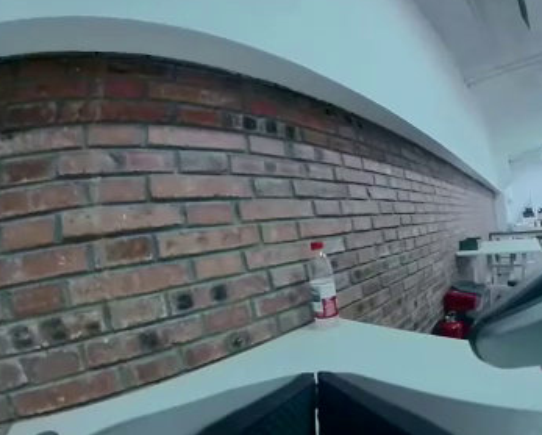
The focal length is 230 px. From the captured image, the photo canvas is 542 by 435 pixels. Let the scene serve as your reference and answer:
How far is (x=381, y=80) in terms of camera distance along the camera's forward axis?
2.579 feet

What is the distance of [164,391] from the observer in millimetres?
352

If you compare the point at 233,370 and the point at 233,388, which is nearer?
the point at 233,388

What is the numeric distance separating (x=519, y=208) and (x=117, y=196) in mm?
5091

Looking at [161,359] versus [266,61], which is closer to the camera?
[161,359]

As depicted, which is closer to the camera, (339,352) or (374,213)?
(339,352)

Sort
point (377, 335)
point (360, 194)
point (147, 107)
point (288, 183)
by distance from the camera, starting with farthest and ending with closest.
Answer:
point (360, 194)
point (288, 183)
point (147, 107)
point (377, 335)

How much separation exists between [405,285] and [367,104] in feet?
2.449

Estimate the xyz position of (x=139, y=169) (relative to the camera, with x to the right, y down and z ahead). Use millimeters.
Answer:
(-264, -102, 462)

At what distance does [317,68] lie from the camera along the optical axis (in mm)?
583

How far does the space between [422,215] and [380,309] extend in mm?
620

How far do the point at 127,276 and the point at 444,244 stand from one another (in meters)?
1.575

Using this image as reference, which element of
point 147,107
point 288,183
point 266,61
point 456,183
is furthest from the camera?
point 456,183

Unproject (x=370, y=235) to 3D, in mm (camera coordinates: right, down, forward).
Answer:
(363, 58, 810)

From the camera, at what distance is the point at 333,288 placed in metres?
0.551

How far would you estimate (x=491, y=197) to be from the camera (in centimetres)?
263.7

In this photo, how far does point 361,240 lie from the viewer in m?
0.776

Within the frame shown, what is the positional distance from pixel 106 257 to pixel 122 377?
230 millimetres

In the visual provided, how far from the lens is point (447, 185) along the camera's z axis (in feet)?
4.677

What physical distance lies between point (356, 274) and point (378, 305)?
0.180 meters

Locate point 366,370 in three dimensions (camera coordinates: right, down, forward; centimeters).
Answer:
(16.0, 25.8, 32.6)

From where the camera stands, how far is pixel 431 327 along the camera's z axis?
1.002 meters

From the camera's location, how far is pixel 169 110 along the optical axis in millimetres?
514
